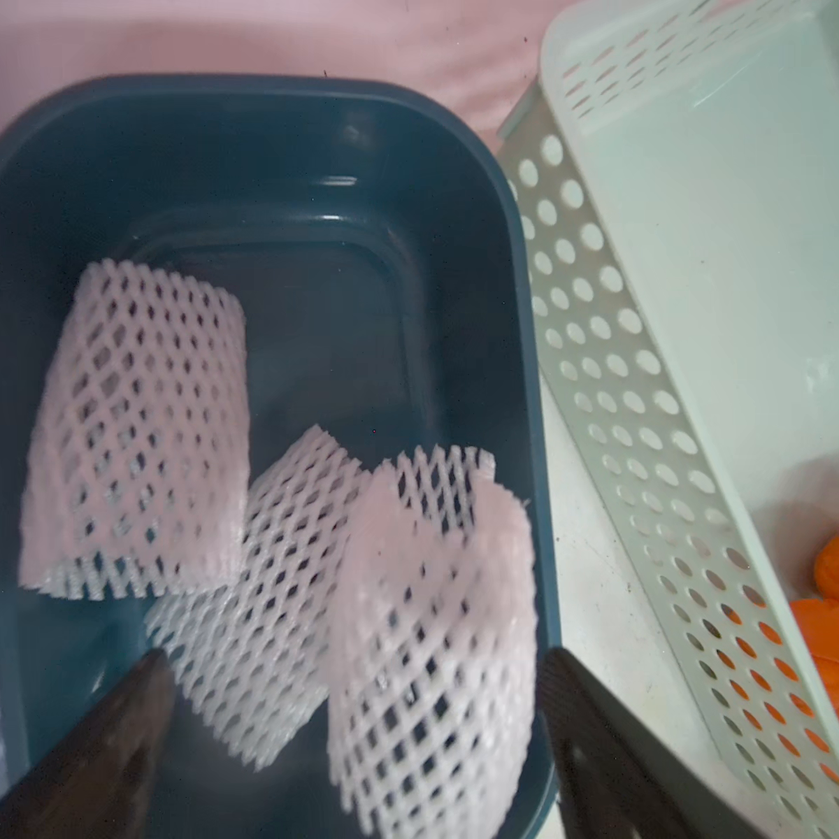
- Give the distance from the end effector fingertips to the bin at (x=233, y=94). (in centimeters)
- 14.7 cm.
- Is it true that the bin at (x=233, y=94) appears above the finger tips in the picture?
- Yes.
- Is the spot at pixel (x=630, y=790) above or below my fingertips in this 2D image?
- Below.
